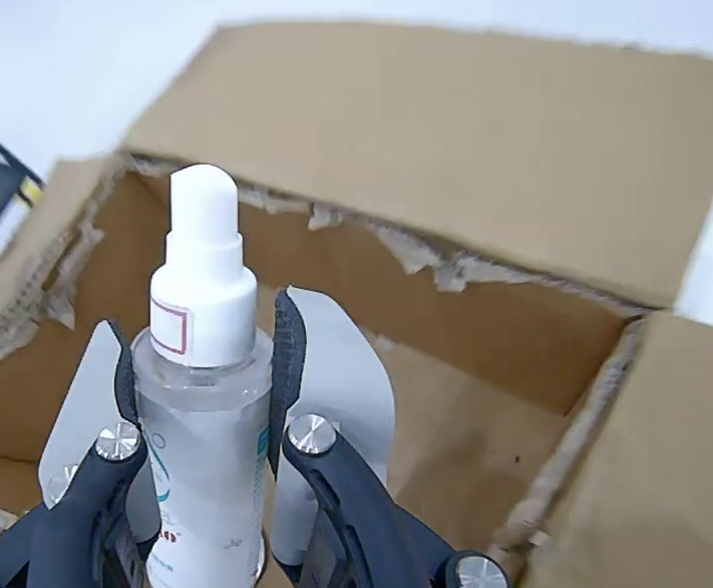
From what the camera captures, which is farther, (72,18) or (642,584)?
(72,18)

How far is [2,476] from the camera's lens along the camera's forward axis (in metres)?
0.26

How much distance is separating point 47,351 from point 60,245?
76mm

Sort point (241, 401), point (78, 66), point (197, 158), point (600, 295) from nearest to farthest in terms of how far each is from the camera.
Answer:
point (241, 401)
point (600, 295)
point (197, 158)
point (78, 66)

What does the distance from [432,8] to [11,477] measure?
1.63 meters

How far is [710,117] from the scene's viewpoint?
0.21 meters

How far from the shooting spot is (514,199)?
0.21 meters

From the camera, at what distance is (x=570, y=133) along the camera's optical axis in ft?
0.73

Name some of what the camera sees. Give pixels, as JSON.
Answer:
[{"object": "clear spray bottle", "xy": [201, 401]}]

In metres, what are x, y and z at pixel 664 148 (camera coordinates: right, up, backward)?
(0.118, 0.056, -0.211)

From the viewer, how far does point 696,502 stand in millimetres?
162

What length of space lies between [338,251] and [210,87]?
0.454 ft

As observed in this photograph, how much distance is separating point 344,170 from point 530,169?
3.31 inches

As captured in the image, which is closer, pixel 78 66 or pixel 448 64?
pixel 448 64

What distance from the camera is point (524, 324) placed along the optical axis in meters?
0.24

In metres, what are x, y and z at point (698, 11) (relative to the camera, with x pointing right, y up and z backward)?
(0.799, 0.658, -1.261)

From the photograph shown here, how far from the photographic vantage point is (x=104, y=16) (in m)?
2.07

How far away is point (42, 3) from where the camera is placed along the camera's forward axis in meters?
2.30
